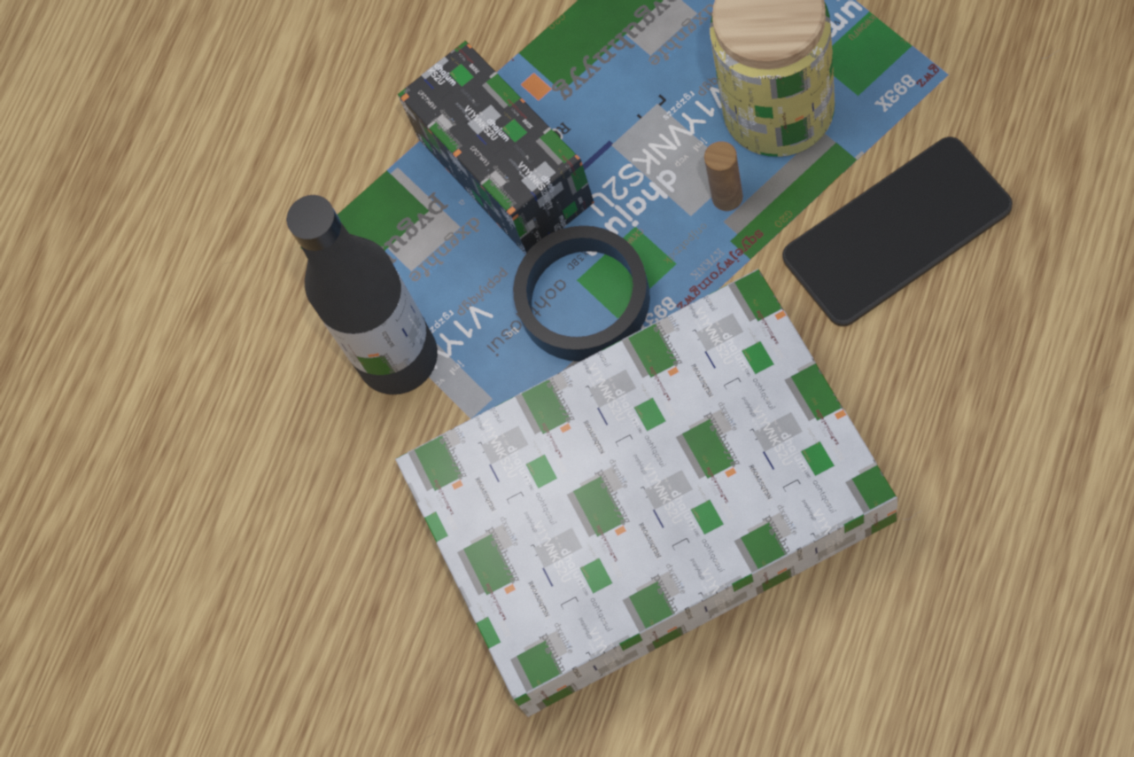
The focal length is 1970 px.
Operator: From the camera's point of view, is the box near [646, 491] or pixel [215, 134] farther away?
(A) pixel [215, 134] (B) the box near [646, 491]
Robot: A
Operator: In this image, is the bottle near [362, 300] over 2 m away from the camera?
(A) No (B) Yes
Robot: A
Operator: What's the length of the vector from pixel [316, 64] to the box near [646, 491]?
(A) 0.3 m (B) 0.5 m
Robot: B
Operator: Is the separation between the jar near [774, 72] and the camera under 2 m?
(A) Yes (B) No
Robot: A
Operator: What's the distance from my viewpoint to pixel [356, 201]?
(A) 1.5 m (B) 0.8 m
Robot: A
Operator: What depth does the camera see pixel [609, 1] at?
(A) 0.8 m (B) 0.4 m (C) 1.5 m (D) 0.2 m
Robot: C
